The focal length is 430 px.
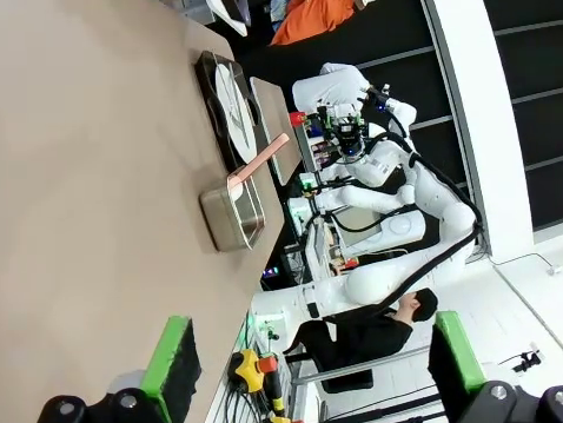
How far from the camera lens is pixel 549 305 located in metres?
3.357

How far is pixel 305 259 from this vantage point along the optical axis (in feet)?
7.555

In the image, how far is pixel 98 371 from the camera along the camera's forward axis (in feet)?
1.085

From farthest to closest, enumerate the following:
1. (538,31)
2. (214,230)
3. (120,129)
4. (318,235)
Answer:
1. (538,31)
2. (318,235)
3. (214,230)
4. (120,129)

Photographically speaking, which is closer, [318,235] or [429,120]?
[318,235]

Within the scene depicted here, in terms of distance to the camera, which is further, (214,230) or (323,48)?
(323,48)

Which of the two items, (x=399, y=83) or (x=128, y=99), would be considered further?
(x=399, y=83)

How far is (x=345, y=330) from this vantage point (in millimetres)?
2651

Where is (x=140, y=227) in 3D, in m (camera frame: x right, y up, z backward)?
(-0.164, -0.019, -0.481)

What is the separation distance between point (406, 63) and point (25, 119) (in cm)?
474.8

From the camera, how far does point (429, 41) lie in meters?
4.353

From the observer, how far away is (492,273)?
433.1cm

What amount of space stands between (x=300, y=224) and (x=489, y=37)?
3357 millimetres

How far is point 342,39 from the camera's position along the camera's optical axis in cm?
449.6

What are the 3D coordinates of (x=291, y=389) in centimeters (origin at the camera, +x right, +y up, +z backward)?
(2.9, -61.5, -139.6)

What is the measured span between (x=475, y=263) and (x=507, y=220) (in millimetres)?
628

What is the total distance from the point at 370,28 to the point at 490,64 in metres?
1.397

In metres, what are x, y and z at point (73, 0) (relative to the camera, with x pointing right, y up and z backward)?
(-0.248, 0.245, -0.421)

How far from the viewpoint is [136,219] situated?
1.560 feet

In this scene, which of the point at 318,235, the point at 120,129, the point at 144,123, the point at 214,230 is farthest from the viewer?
the point at 318,235

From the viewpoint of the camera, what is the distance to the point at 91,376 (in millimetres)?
320

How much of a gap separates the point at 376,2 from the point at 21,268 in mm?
4832

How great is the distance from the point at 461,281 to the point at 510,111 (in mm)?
1983
